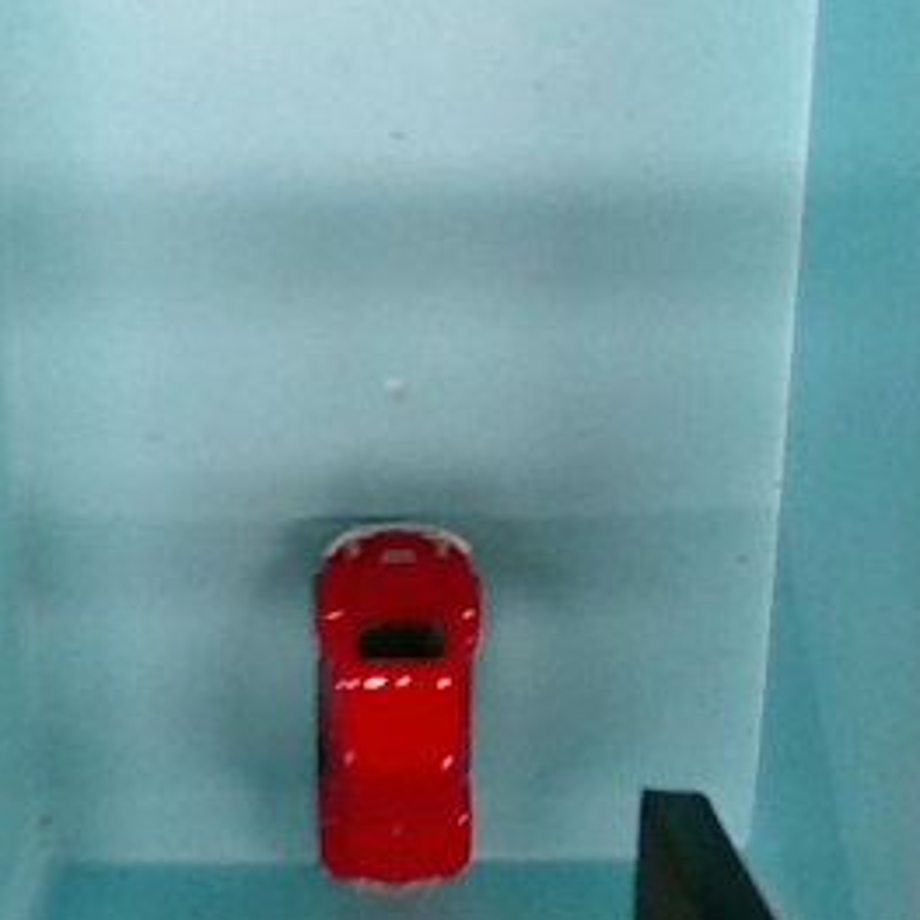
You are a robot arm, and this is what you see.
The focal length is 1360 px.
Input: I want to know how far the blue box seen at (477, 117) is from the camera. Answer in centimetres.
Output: 36.0 centimetres
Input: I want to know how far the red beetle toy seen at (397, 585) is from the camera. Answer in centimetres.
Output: 36.5 centimetres
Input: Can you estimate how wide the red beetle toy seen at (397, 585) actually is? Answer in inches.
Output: 1.6 inches
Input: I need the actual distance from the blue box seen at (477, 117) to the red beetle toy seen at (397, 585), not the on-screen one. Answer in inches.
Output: 5.0 inches
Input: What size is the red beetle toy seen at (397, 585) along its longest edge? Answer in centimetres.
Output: 10.2 centimetres
